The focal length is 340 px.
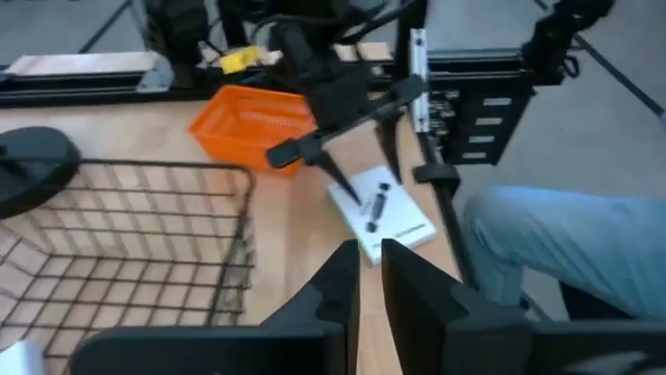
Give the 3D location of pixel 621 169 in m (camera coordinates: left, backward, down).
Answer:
(-1.399, -1.630, -0.105)

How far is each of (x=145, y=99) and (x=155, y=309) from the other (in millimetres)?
372

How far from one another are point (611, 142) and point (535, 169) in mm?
515

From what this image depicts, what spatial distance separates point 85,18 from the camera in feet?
9.198

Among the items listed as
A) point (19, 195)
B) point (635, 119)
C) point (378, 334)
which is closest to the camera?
point (378, 334)

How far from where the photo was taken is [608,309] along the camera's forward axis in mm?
633

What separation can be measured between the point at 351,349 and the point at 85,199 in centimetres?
48.4

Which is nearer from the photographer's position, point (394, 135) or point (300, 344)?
point (300, 344)

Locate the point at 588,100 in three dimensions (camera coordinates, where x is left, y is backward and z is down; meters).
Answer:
(-1.516, -2.000, -0.542)

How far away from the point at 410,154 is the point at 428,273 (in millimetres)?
411

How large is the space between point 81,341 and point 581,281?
78.9 centimetres

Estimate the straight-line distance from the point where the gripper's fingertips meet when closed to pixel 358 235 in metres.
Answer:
0.263

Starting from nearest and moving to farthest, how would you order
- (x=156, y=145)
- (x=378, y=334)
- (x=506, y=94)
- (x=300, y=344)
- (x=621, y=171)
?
(x=300, y=344) → (x=378, y=334) → (x=156, y=145) → (x=506, y=94) → (x=621, y=171)

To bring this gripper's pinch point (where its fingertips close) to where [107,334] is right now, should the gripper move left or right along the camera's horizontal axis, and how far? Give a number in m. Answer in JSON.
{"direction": "left", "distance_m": 0.034}

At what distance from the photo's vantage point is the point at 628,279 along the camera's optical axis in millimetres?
590

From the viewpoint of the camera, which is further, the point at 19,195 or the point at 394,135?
the point at 19,195

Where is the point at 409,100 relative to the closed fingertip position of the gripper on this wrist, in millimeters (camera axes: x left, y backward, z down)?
(-64, -229, -110)

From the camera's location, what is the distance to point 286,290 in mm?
346

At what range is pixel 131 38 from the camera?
255.4 cm

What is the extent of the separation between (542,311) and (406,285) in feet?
4.438

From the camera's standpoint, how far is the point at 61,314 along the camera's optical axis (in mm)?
333

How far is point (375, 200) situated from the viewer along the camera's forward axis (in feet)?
1.315

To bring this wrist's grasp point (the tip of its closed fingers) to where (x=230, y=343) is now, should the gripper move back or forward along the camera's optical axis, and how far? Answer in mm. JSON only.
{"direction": "back", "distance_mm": 74}

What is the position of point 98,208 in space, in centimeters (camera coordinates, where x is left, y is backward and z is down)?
(29.3, -41.2, 2.2)

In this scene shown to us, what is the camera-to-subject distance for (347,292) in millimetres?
70

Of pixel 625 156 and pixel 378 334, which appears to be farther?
pixel 625 156

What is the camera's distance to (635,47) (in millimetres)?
2401
